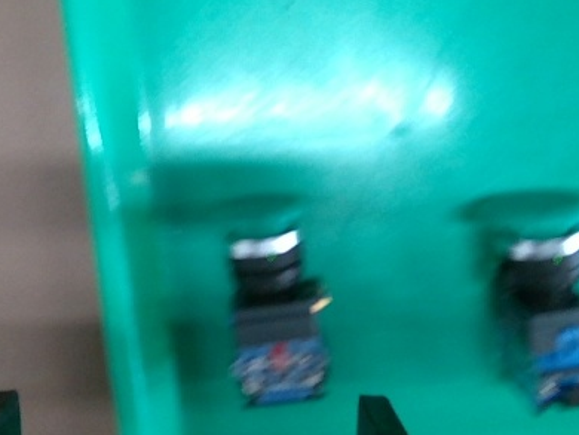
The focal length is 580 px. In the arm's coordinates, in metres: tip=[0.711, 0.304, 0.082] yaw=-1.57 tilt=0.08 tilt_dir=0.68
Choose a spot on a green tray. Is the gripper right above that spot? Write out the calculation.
Green tray: at (349, 21)
Where the gripper would land: (215, 328)
Offset right in the picture ≈ 0.057 m
Offset up in the picture ≈ 0.128 m
Picture right, in the arm's axes = (cos(yaw), sin(yaw)) = (cos(-1.57), sin(-1.57)) = (0.001, -1.000)
Picture up, in the arm's axes = (-sin(yaw), cos(yaw)) = (1.000, 0.001)
Move = offset right × picture right + offset up × picture up = 0.057 × (0.001, -1.000) + 0.128 × (1.000, 0.001) = (0.128, -0.057) m
Goal = tip + move = (0.711, 0.304) + (0.128, -0.057) = (0.839, 0.247) m
Distance to move = √(0.128² + (-0.057)²) = 0.140 m
Lined up (within 0.02 m)? 0.140 ≥ 0.02, so no
